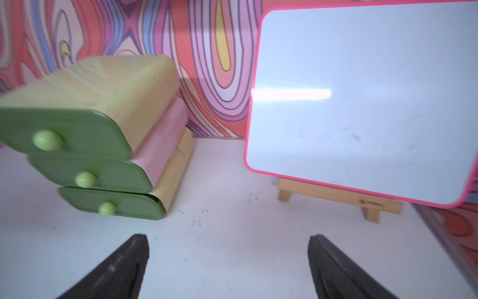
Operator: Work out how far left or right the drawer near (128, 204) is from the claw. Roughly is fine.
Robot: left: 19 cm
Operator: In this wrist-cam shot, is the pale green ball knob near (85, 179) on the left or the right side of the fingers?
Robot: left
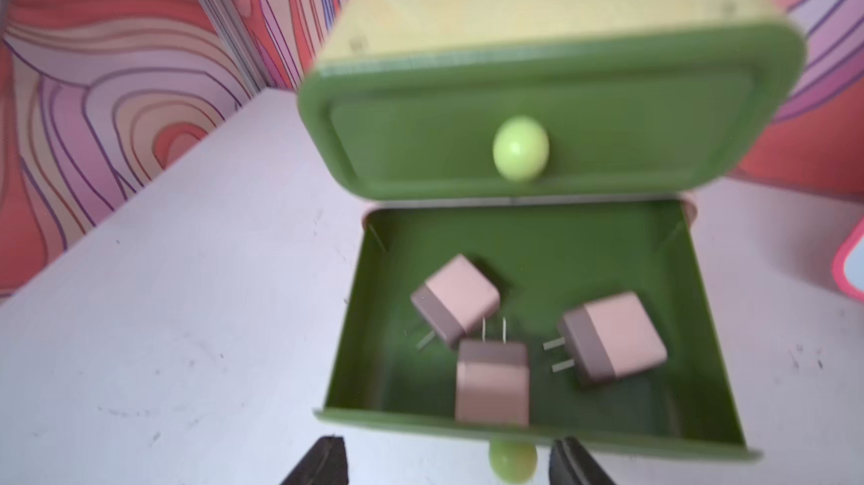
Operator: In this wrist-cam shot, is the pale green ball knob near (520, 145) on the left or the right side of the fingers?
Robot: right
